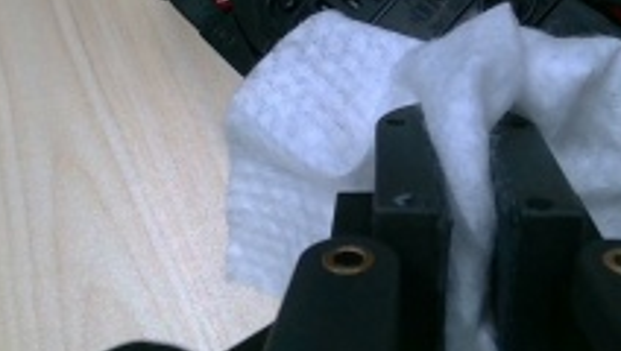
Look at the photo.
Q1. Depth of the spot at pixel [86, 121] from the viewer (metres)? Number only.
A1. 0.181

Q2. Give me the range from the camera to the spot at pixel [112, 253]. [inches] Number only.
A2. 6.4

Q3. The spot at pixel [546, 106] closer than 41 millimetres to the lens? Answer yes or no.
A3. no

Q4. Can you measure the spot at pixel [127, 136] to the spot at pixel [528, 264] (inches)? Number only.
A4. 5.1

